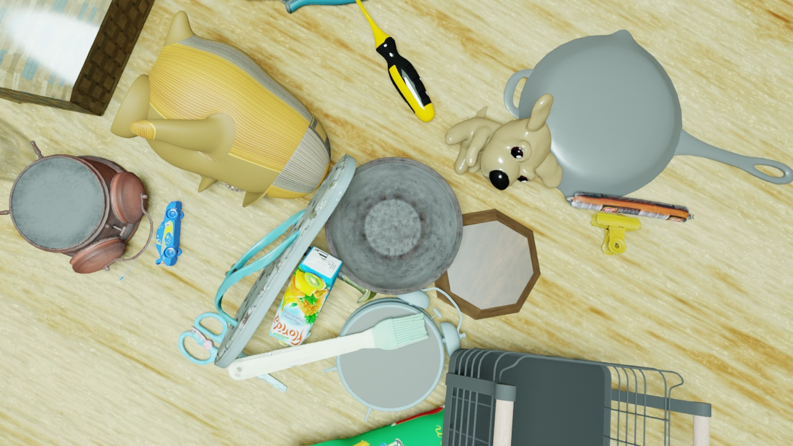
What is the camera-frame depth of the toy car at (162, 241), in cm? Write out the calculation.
Edges: (175, 200), (122, 279)
Real size across the line of sight ≈ 10.6 cm
Apparent size = √((175 − 122)² + (279 − 200)²) = 95 px
Focal length ≈ 570 px
Distance from the camera = focal length × real size / apparent size = 570 × 10.6 / 95 = 63.6 cm
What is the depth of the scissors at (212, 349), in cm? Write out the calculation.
Edges: (203, 313), (282, 391)
Real size across the line of sight ≈ 12.8 cm
Apparent size = √((282 − 203)² + (391 − 313)²) = 111 px
Distance from the camera = focal length × real size / apparent size = 570 × 12.8 / 111 = 65.7 cm
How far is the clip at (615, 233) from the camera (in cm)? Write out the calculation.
Edges: (590, 224), (640, 224)
Real size across the line of sight ≈ 5.7 cm
Apparent size = 640 − 590 = 50 px
Distance from the camera = focal length × real size / apparent size = 570 × 5.7 / 50 = 65.0 cm
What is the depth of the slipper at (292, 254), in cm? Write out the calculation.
Edges: (352, 157), (216, 365)
Real size across the line of sight ≈ 25.8 cm
Apparent size = √((352 − 216)² + (365 − 157)²) = 249 px
Distance from the camera = focal length × real size / apparent size = 570 × 25.8 / 249 = 59.1 cm
